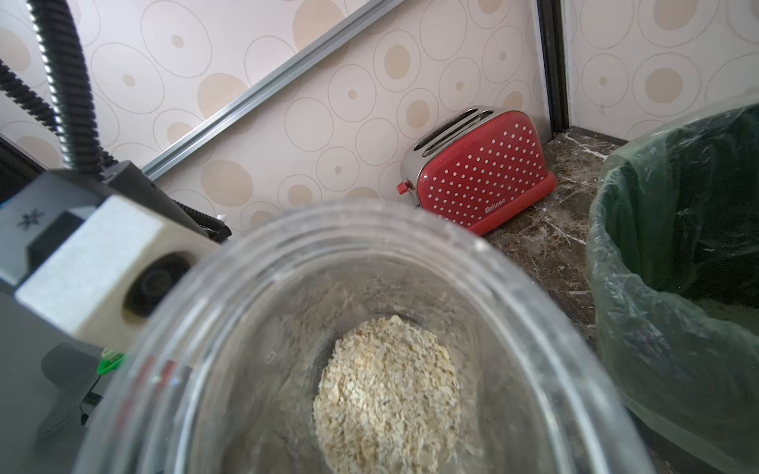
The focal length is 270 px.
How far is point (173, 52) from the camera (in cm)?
46.6
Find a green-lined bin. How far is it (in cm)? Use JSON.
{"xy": [678, 267], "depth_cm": 26.9}
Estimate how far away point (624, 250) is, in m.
0.24
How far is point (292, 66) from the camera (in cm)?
49.9
